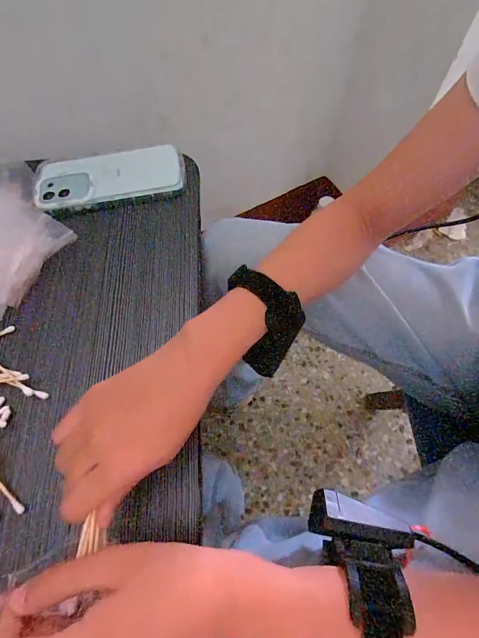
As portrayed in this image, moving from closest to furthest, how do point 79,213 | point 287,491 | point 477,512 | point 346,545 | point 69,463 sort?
point 69,463 → point 346,545 → point 477,512 → point 79,213 → point 287,491

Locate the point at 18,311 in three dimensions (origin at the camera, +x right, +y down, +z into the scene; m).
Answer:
(-0.212, -0.007, 0.322)

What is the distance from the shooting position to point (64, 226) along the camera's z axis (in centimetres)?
35.2

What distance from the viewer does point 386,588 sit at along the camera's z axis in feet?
0.680

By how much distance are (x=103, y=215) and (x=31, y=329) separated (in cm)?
14.0

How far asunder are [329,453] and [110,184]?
25.58 inches

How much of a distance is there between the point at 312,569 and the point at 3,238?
392 mm

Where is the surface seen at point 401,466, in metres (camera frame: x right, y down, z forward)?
(0.337, 0.306, 0.695)

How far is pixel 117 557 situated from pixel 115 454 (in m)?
0.056

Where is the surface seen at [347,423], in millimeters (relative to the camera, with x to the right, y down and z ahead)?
(238, 231, 740)

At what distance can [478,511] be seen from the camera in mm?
292

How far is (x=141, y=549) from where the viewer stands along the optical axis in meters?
0.198

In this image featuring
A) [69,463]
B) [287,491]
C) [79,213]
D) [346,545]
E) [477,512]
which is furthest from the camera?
[287,491]

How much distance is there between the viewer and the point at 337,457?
2.335 feet

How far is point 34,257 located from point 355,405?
677 mm

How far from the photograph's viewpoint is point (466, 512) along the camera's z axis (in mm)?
294

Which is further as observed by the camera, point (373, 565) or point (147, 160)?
point (147, 160)

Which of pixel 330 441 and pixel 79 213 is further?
pixel 330 441

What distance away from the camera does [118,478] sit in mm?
204

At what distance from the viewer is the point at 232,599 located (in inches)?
7.68

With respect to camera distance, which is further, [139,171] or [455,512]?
[139,171]

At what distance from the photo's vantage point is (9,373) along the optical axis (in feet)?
0.962

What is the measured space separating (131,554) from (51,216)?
32.7 cm
